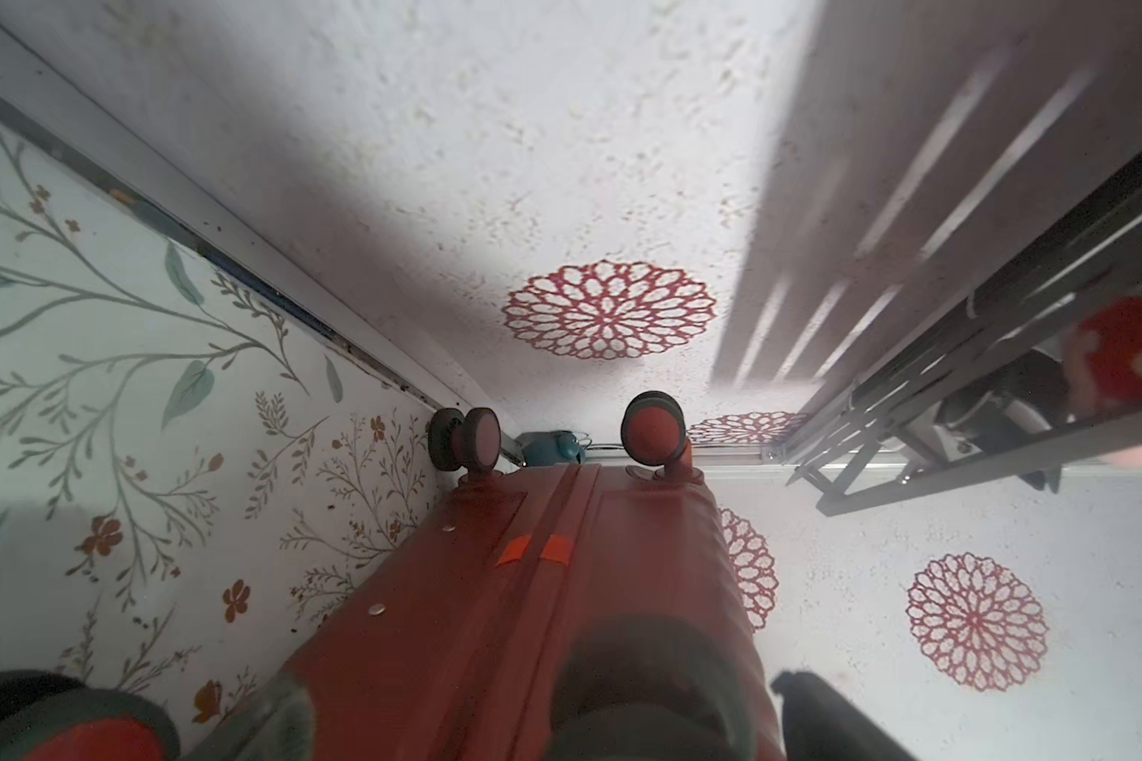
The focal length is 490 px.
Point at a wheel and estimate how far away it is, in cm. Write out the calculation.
Location: (447, 416)
Edge pixels: (442, 470), (446, 408)
Size in the image = √((446 − 442)² + (470 − 408)²) = 62 px
Physical size ≈ 4.9 cm
Distance = focal length × physical size / size in the image = 490 × 4.9 / 62 = 38.7 cm
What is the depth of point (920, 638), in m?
0.696
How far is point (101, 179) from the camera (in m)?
0.189
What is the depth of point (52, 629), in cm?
16.2
